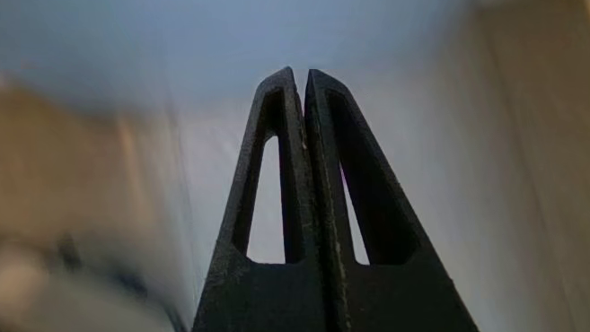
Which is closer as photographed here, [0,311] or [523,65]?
[0,311]

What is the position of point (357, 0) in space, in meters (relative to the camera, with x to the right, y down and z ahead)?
(0.073, -0.197, 0.679)

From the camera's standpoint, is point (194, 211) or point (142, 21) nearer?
point (142, 21)

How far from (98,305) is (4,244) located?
322 millimetres

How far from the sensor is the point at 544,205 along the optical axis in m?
1.072

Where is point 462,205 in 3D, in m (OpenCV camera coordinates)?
(0.294, 0.066, 1.069)

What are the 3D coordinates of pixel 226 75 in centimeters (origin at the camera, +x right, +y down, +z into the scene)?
(-10.3, -13.5, 85.3)

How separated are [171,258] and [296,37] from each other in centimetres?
49.9

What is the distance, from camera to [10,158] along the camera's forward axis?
1064 millimetres

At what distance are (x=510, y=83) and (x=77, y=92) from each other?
2.520ft

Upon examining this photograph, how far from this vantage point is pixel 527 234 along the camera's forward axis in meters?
1.066

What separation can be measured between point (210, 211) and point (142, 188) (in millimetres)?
135

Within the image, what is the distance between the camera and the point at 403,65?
3.344 feet

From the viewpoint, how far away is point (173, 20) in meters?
0.621

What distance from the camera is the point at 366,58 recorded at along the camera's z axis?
0.930 metres

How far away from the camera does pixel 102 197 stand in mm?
1060

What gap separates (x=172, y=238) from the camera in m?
1.054

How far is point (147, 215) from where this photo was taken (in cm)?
105.7

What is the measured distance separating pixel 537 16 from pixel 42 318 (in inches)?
39.10

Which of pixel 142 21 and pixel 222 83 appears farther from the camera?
pixel 222 83

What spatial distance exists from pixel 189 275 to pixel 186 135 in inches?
9.84
